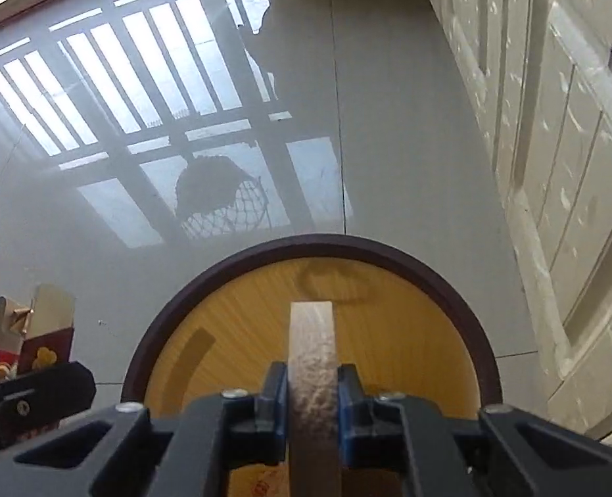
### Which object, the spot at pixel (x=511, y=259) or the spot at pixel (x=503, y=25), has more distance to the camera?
I think the spot at pixel (x=511, y=259).

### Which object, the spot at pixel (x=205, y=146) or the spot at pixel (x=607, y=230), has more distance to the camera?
I think the spot at pixel (x=205, y=146).

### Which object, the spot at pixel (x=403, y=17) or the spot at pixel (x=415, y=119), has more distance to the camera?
I think the spot at pixel (x=403, y=17).

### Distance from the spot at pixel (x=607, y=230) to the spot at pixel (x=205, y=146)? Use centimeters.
Close to 71.5 cm.

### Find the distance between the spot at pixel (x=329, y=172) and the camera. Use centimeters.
74.5 cm, roughly.

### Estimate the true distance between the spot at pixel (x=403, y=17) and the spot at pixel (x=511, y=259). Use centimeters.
That's roughly 61.6 cm.

